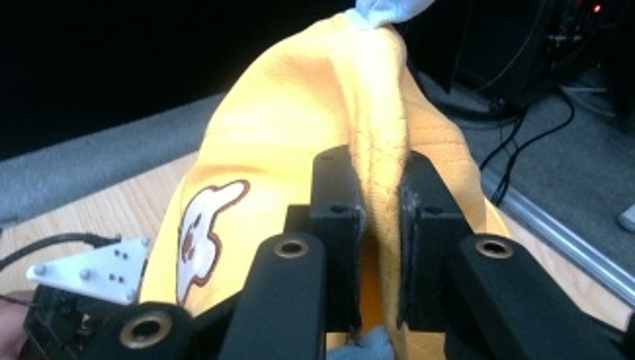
Give a pixel on the hat, and its distance along the optical axis in centimetres.
Answer:
(380, 173), 10 centimeters
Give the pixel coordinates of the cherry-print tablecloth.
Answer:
not in the image
Depth to the surface at (63, 343), please. I need it in centimetres. Round it.
Answer:
32 centimeters
